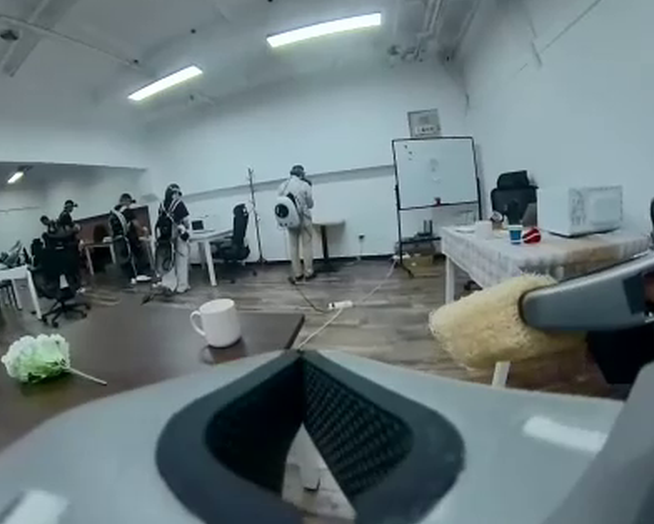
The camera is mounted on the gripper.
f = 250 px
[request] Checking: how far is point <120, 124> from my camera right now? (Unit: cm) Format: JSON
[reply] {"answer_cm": 313.7}
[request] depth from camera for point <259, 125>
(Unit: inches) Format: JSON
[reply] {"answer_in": 139.6}
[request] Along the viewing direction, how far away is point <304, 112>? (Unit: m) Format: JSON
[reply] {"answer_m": 3.414}
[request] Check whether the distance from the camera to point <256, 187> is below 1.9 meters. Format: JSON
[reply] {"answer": false}
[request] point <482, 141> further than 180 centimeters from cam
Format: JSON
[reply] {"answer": true}
